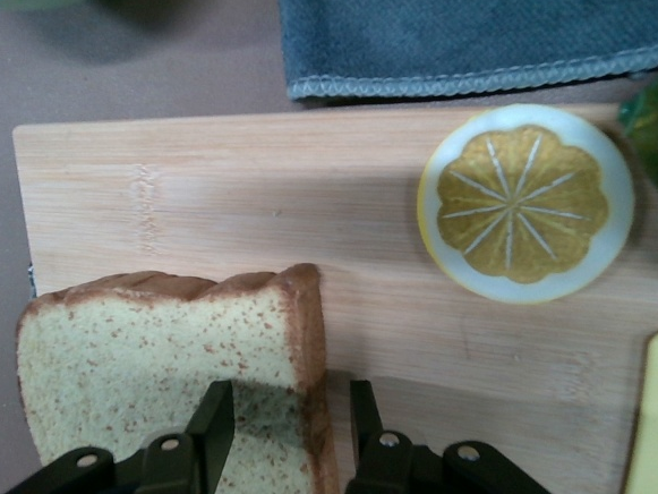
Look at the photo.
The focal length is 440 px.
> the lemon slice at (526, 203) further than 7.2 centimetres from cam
Yep
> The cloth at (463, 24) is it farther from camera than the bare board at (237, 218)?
Nope
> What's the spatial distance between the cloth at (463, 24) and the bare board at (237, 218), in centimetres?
9.9 centimetres
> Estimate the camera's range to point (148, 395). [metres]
0.172 metres
